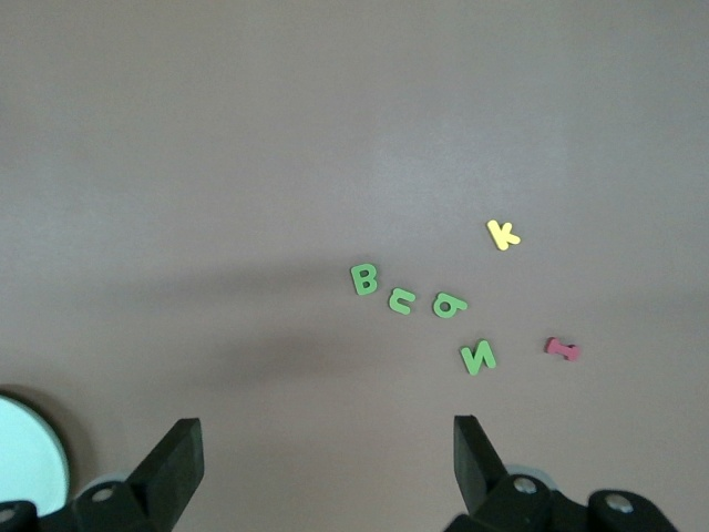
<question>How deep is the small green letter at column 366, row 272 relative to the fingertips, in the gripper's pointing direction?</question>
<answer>approx. 11.6in</answer>
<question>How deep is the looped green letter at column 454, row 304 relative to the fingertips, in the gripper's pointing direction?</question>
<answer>approx. 11.1in</answer>
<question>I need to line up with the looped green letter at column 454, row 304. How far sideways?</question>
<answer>right: 4.6in</answer>
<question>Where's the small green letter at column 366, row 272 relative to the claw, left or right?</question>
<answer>right</answer>
